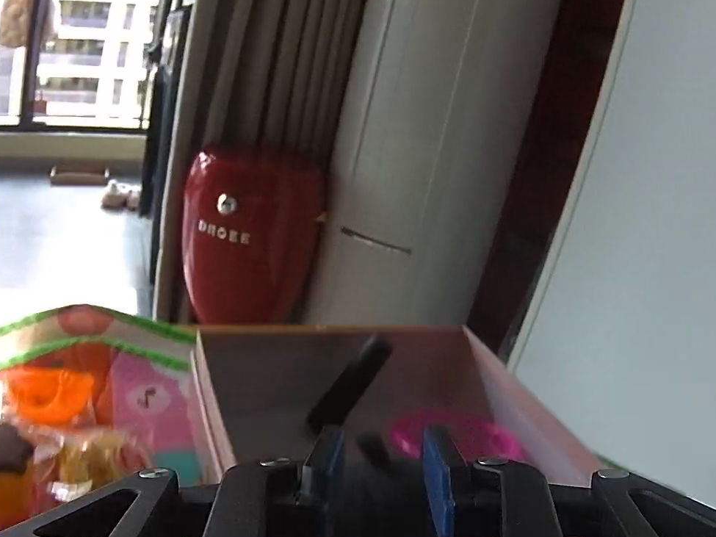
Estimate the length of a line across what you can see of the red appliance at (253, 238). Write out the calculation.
Physical size ≈ 24.5 cm
Endpoints: (181, 232), (317, 244)
Size in the image = √((317 − 181)² + (244 − 232)²) = 137 px
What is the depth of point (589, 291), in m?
0.765
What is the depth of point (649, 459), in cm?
66.1
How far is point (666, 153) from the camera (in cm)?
62.6
